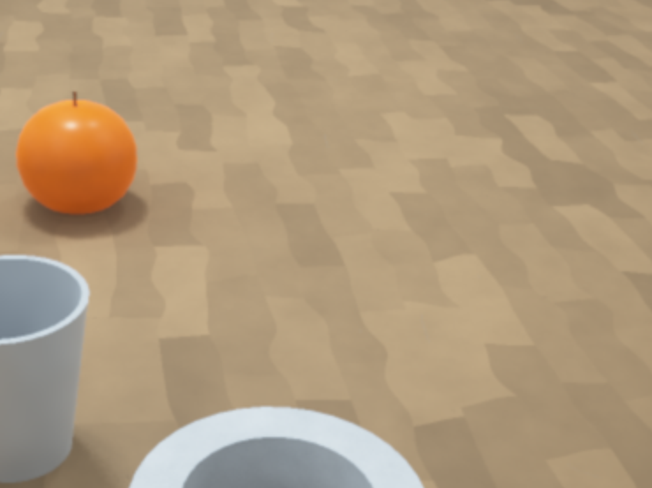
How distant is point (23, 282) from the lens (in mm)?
465

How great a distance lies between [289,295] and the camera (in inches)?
23.99

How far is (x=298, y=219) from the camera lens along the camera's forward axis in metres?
0.697

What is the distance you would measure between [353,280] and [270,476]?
0.219 meters

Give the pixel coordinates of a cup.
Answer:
(9, 377)

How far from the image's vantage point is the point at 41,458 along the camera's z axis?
1.473 ft

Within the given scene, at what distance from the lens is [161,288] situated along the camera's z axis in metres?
0.605

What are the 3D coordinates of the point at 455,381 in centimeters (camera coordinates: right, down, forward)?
(6.9, 7.4, 54.5)

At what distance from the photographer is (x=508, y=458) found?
49.2 centimetres

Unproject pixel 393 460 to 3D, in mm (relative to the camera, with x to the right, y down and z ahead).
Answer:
(27, 88, 412)

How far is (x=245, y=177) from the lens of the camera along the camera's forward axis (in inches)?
29.56

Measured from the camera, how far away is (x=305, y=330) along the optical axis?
57.7 cm
